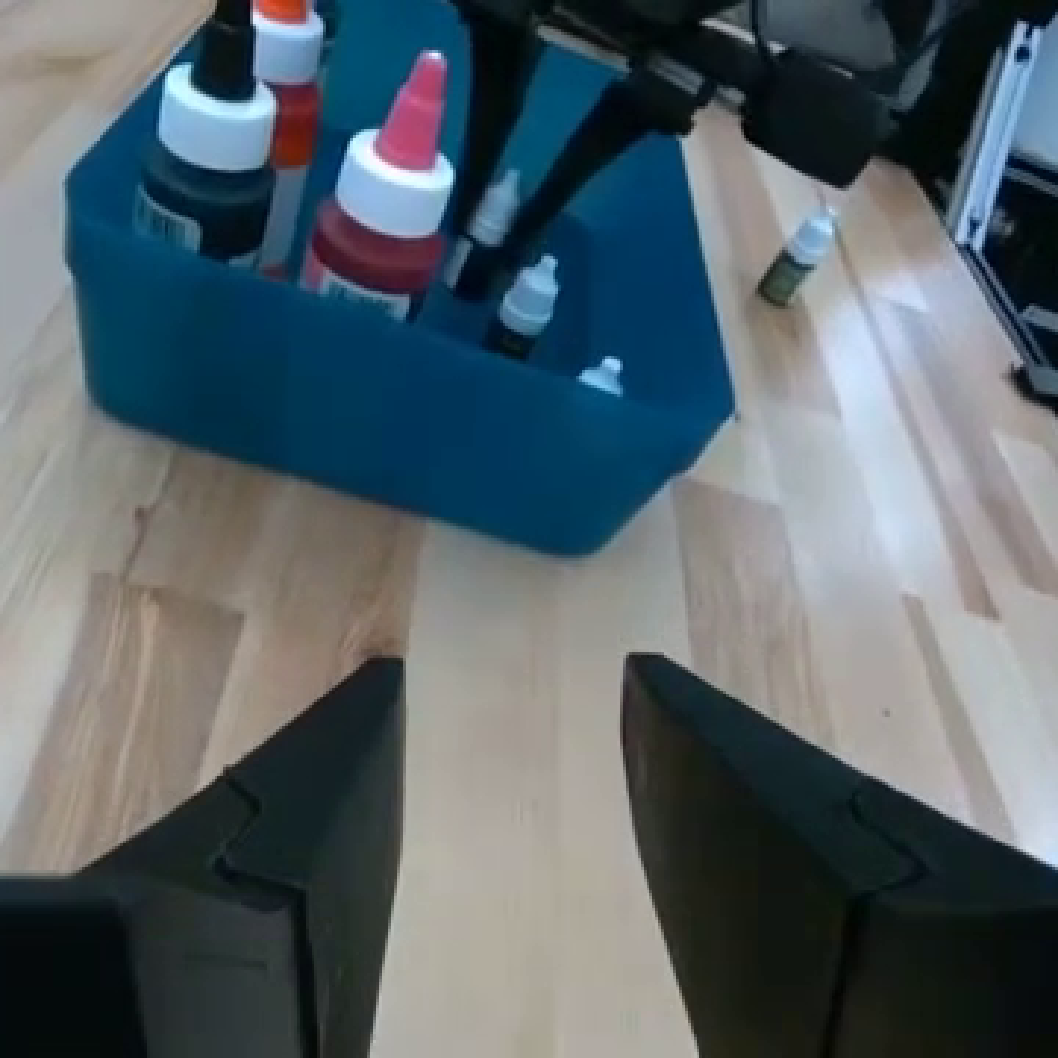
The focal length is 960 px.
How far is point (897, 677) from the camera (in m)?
0.319
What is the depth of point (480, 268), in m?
0.352
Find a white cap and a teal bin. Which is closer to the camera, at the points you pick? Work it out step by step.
White cap: pixel (216, 133), depth ≈ 22.8 cm
Teal bin: pixel (348, 398), depth ≈ 26.4 cm
Depths: 22.8 < 26.4
Answer: white cap
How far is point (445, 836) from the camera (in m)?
0.228
